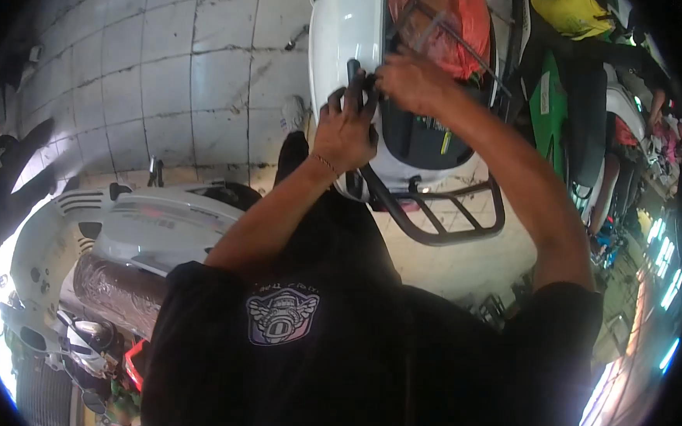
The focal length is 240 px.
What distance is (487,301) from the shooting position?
3217 mm

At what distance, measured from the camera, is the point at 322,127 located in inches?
14.40

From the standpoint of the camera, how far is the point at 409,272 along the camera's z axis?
2.04 metres

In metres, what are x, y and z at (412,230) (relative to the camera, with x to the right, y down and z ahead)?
(0.115, 0.028, 0.373)

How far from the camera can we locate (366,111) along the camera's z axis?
366 millimetres

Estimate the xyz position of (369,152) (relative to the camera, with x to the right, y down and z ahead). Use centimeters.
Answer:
(4.8, -9.9, 38.2)

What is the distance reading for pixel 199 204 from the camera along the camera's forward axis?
0.69m

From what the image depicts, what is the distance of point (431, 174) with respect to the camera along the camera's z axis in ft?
1.78

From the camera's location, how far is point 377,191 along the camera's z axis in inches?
15.60

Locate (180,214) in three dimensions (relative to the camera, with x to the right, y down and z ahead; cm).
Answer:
(-50.1, 0.1, 62.7)

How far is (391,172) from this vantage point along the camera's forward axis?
52.8cm

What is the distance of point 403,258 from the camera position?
6.151 ft
